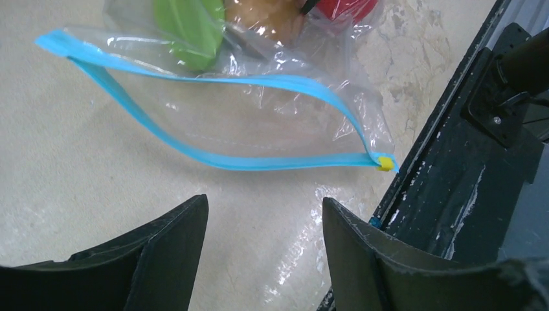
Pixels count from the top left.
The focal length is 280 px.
Find the distance between pixel <113, 188> and the camera. I need it in m. A rough figure will do. Number only.
0.20

Figure out whether pixel <362, 289> or pixel <422, 103> is nearer the camera.
pixel <362, 289>

which is nearer, pixel <390, 57> or pixel <132, 118>
pixel <132, 118>

Give the depth of pixel <516, 133> relative to the camera. I need it in m. A rough figure will do. Number only.
0.33

Less than 0.57 m from the camera: is that where pixel <317, 110> is?
Yes

Give an estimate of the distance between pixel <317, 110> and pixel <132, 118>. I need it in m. A rough figure will do. Number only.
0.16

